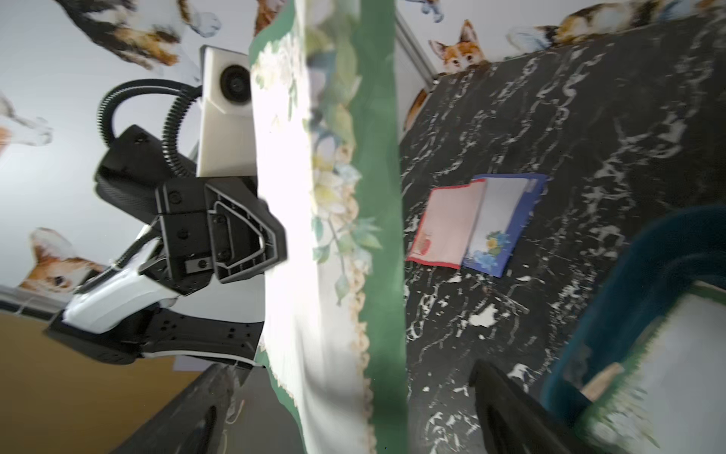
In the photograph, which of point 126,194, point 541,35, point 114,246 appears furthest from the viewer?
point 114,246

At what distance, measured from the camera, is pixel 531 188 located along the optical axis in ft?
1.31

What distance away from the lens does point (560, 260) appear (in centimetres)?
33.2

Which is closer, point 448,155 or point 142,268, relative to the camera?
point 142,268

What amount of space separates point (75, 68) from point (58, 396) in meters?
0.81

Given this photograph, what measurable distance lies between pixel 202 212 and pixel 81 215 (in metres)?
0.64

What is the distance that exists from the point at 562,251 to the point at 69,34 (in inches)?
36.05

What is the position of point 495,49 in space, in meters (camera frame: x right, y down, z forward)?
(0.339, -0.400, 0.601)

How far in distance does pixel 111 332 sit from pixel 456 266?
0.54m

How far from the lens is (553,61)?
0.48 m

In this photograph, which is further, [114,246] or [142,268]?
[114,246]

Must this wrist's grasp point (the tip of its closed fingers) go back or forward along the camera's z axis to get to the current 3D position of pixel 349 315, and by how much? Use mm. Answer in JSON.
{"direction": "back", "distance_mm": 25}

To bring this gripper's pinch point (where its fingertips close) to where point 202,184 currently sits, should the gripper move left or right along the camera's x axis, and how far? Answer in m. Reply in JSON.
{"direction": "left", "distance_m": 0.101}

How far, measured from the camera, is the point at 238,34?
58.8cm

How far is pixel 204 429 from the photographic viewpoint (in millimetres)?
80

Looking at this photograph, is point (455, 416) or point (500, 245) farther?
point (500, 245)

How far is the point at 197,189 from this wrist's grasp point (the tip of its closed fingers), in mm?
148

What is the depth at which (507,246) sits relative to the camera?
0.39 meters

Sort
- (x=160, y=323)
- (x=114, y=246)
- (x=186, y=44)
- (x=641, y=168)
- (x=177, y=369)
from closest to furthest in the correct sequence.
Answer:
(x=641, y=168) → (x=160, y=323) → (x=186, y=44) → (x=114, y=246) → (x=177, y=369)

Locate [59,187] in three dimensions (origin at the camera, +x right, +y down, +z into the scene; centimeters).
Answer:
(-62.3, -8.6, 54.0)

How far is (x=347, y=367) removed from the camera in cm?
7.3

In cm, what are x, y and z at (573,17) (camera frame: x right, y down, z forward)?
(40.2, -36.0, 46.0)

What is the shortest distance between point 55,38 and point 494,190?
0.86 m

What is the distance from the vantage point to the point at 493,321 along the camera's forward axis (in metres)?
0.36

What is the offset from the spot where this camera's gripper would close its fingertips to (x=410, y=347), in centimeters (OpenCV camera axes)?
(9.9, 13.6, 33.7)

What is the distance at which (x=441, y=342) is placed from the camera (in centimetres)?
39.9

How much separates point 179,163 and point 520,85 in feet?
2.02
